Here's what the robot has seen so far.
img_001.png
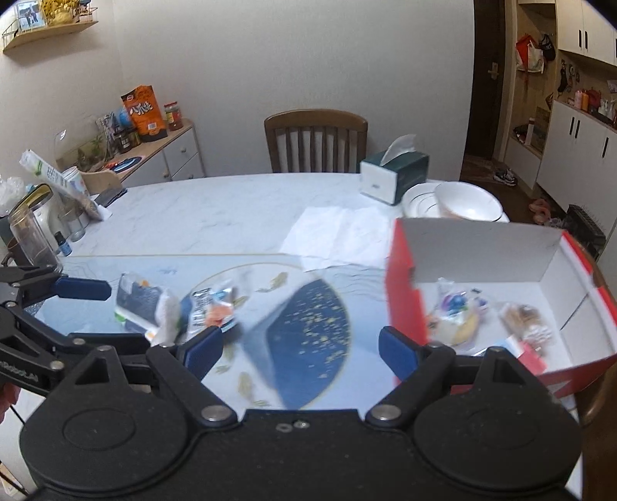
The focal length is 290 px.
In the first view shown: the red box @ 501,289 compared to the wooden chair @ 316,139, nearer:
the red box
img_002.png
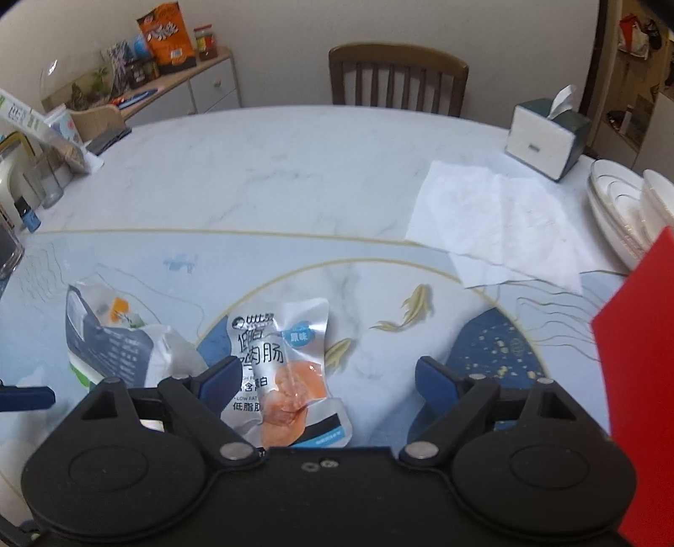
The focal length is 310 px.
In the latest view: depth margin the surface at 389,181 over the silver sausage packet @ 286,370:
13.1 centimetres
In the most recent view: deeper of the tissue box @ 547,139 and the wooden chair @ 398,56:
the wooden chair
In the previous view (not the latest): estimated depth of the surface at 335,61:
97.6 centimetres
